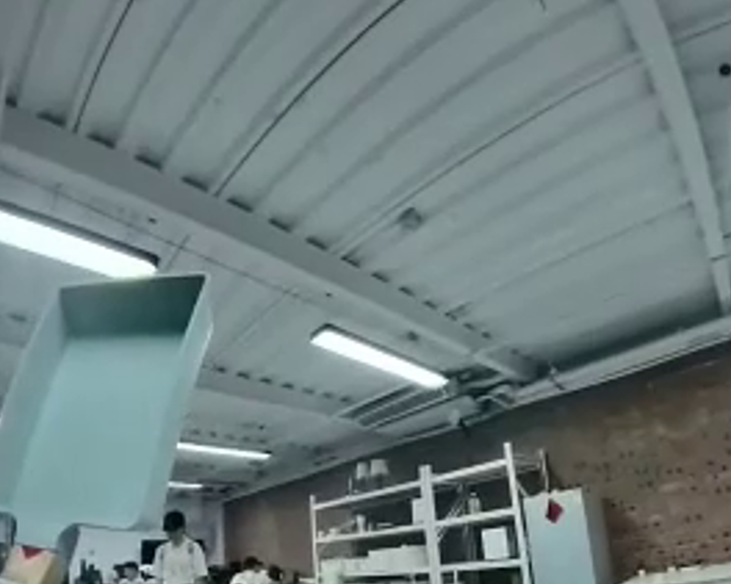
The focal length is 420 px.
Compute the depth of point <278, 521> in camera coordinates.
about 6.33 m

Please determine how far apart point <294, 200> and point <643, 200> are.
about 1.96 m

Distance of point <682, 189> relative to point <679, 303>?
about 1.42 m

Of point <679, 303> and point <294, 200>, which has the smaller depth?
point <294, 200>

Point <519, 366> is it farther from camera than point <643, 200>? True or false?
true

Where along the depth axis is point <330, 128>, counting from the camera?
about 2.03 m

